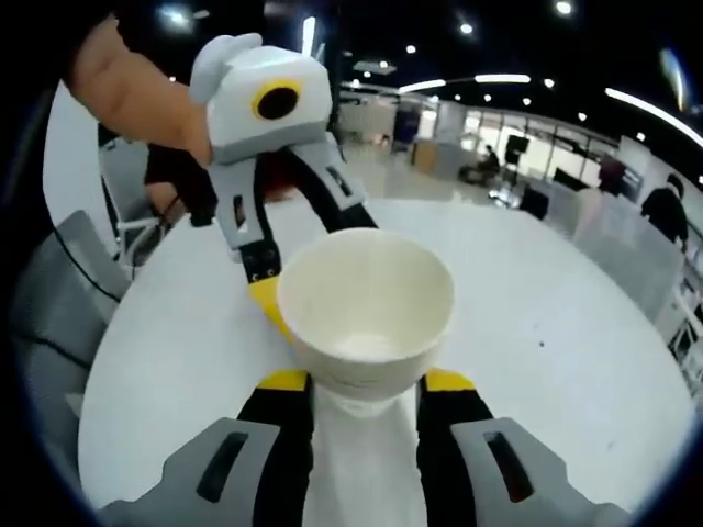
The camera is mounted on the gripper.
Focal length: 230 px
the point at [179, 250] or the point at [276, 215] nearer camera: The point at [179, 250]
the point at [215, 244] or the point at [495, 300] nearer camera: The point at [495, 300]
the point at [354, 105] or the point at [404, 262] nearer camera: The point at [404, 262]
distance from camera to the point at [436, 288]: 10.5 centimeters
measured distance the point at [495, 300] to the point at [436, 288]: 26.3 centimeters
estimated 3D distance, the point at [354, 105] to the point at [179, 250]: 649.5 centimeters
